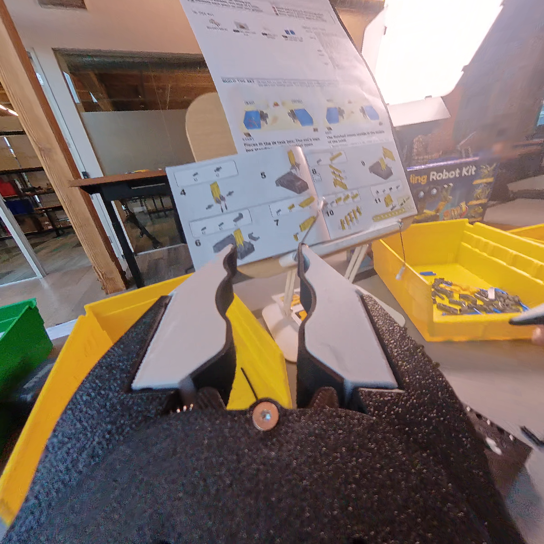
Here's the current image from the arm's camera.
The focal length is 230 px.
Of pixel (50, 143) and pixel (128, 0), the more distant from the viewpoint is pixel (128, 0).
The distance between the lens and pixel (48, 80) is 2.53m.
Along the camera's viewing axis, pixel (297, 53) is 0.34m out.
